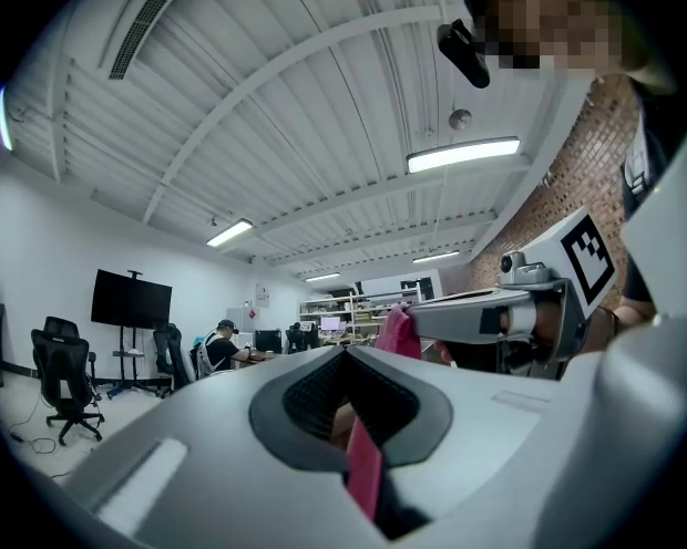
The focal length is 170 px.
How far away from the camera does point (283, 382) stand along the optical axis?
0.07 meters

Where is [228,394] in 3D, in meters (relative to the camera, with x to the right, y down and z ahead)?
(-0.046, 0.049, 0.052)

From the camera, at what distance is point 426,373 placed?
0.07 m

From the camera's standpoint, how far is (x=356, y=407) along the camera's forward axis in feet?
0.31

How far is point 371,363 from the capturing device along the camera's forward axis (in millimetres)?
87

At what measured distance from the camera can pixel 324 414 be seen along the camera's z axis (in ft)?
0.27

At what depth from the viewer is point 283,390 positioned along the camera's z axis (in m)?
0.06

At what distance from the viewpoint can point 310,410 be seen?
0.07 m

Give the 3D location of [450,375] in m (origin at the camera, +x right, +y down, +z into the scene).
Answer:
(0.049, 0.048, 0.064)

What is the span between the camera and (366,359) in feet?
0.30

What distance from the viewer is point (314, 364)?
8.3 centimetres

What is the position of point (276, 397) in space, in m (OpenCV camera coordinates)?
(-0.026, 0.049, 0.055)
